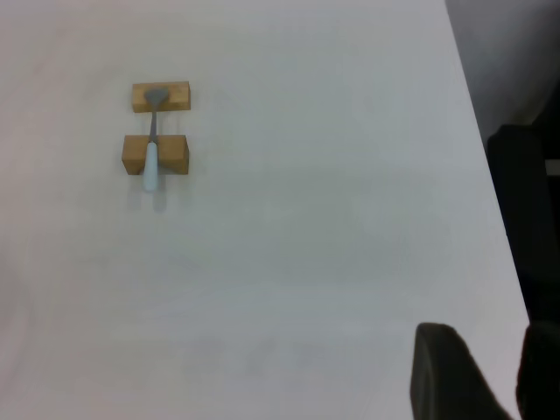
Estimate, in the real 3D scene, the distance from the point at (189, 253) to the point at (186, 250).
0.4 cm
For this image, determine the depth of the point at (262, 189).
53.5 cm
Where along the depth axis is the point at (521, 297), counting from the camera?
48.4 cm
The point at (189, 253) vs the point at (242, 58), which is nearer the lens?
the point at (189, 253)
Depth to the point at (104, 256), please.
49.8 cm
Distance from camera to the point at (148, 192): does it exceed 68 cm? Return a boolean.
false
